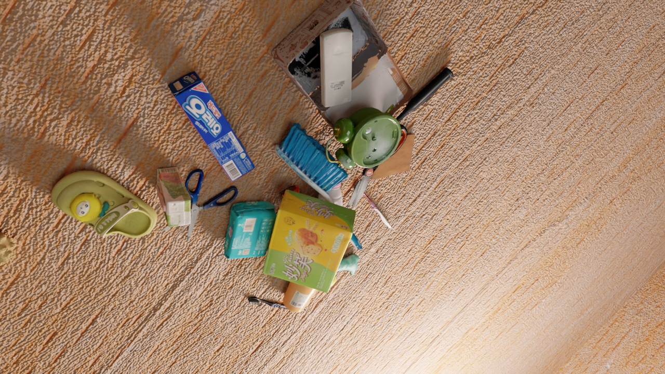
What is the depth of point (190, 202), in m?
0.94
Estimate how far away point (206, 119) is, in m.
0.83
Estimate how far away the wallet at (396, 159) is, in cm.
111.0
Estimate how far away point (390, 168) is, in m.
1.07
